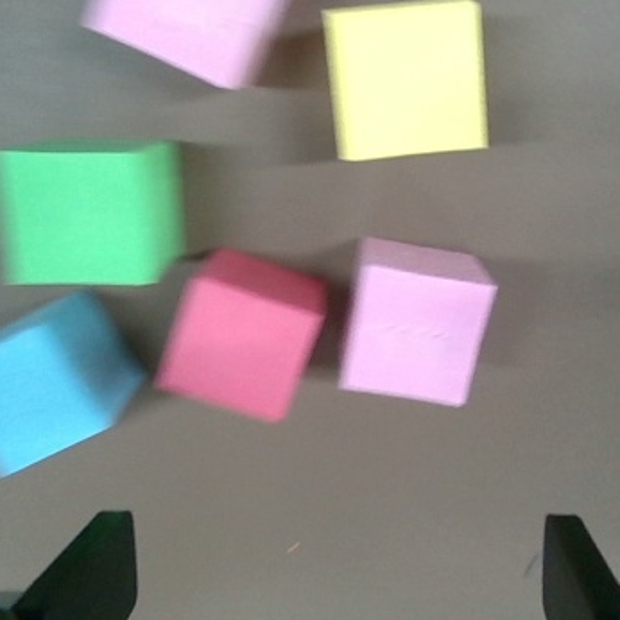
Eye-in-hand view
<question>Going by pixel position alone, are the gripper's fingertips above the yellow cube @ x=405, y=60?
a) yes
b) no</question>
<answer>b) no</answer>
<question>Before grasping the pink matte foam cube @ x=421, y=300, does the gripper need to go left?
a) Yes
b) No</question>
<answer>b) No</answer>
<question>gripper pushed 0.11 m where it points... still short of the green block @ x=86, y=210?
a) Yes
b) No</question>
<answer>a) Yes</answer>
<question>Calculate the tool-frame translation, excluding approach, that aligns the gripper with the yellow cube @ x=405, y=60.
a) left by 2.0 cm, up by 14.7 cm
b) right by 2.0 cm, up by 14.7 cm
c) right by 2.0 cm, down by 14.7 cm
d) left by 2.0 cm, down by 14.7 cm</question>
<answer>b) right by 2.0 cm, up by 14.7 cm</answer>
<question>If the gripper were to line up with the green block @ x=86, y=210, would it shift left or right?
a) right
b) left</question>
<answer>b) left</answer>
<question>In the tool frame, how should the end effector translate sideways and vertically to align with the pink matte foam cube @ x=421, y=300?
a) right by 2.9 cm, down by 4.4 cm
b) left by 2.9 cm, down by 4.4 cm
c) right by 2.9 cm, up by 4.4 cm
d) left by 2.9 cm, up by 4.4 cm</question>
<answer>c) right by 2.9 cm, up by 4.4 cm</answer>
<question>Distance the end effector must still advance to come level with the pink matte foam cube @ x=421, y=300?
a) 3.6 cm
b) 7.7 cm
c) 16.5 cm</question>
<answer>c) 16.5 cm</answer>
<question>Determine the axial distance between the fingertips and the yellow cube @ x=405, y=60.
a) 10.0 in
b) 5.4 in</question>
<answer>b) 5.4 in</answer>
